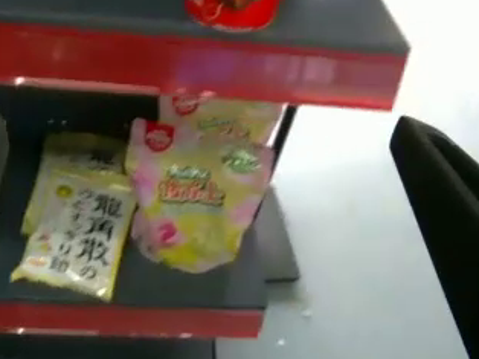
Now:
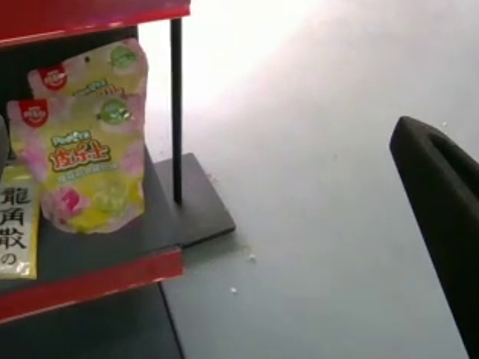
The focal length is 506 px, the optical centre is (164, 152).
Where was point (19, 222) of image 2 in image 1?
[106, 235]
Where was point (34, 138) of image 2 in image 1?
[150, 161]
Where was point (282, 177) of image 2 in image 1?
[361, 240]
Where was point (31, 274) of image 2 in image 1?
[106, 294]
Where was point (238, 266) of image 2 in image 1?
[291, 318]
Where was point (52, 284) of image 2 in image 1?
[122, 311]
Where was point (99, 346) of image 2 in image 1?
out of view
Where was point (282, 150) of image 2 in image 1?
[367, 210]
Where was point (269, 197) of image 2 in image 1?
[341, 257]
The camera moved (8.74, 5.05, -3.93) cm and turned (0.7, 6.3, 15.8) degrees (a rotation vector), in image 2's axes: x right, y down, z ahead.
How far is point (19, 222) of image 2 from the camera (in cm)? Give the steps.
Same point in image 1: (106, 235)
Lens distortion: small
Without the rotation = (106, 235) rotated by (-0.7, -6.3, -15.8) degrees = (76, 263)
Shift in x = 76 − 19 = 57 px
Pixels from centre = 76 − 164 = -88 px
Depth = (focal length × move right − pixels from centre × move ahead) ÷ shift = (506 × 8.74 − (-88) × (-3.93)) ÷ 57 = (4422.44 − 345.84) ÷ 57 = 4076.6 ÷ 57 = 71.5 cm
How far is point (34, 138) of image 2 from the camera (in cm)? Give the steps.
Same point in image 1: (150, 161)
Lens distortion: small
Without the rotation = (150, 161) rotated by (-0.7, -6.3, -15.8) degrees = (98, 178)
Shift in x = 98 − 34 = 64 px
Pixels from centre = 98 − 164 = -66 px
Depth = (focal length × move right − pixels from centre × move ahead) ÷ shift = (506 × 8.74 − (-66) × (-3.93)) ÷ 64 = (4422.44 − 259.38) ÷ 64 = 4163.06 ÷ 64 = 65.0 cm
